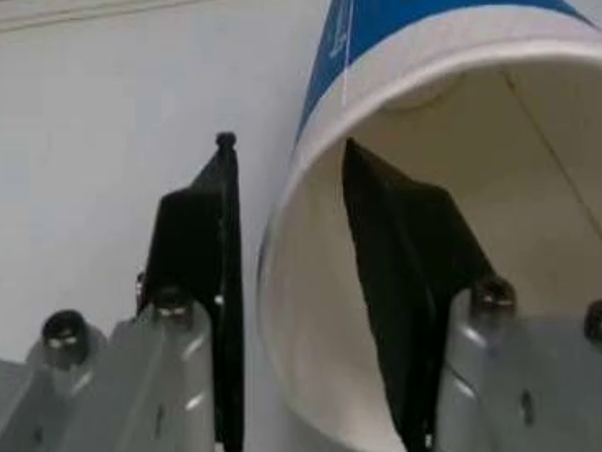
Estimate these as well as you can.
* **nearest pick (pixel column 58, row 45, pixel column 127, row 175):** pixel column 127, row 175
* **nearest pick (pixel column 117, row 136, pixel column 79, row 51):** pixel column 117, row 136
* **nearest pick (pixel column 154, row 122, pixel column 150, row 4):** pixel column 154, row 122
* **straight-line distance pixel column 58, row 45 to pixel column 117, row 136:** 7.2 cm
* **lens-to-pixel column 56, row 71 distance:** 23.1 cm
